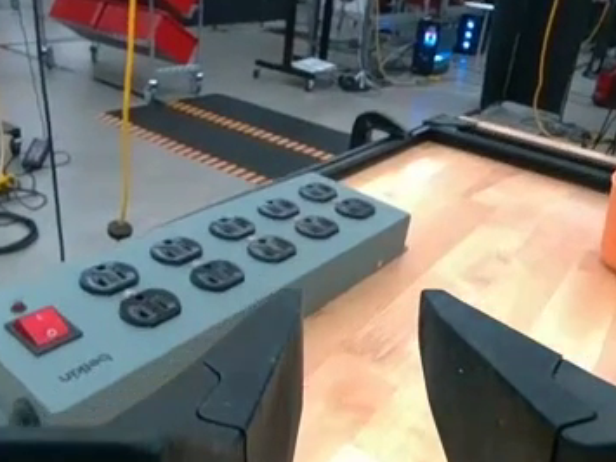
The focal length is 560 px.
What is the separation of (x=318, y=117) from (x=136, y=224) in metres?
1.73

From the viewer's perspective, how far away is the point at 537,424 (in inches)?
2.44

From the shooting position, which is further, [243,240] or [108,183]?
[108,183]

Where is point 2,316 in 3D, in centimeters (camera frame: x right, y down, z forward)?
(-15.9, 4.5, 29.6)

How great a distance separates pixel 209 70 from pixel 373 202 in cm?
423.1

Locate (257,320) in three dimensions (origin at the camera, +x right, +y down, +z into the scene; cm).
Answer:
(-0.8, 1.4, 9.1)

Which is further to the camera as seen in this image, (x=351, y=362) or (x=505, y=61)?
(x=505, y=61)

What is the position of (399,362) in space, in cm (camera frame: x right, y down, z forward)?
(5.9, 8.3, 35.9)

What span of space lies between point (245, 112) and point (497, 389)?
3.60 m

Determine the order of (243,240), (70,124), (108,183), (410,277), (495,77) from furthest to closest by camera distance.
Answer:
1. (495,77)
2. (70,124)
3. (108,183)
4. (410,277)
5. (243,240)

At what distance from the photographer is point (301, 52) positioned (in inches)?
185.52

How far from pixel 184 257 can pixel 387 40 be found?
4.71 metres

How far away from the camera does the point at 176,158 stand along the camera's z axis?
2813 mm

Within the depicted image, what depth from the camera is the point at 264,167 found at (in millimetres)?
2787

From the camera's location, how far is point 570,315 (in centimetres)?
42.6

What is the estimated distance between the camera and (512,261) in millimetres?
494

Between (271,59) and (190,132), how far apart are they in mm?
1862

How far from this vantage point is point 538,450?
6.2cm

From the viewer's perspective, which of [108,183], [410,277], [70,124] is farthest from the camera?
[70,124]

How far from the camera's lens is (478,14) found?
4.78m

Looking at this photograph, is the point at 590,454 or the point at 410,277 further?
the point at 410,277

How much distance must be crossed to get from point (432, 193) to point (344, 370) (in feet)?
1.03

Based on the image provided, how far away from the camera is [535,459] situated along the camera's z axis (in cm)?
6.3
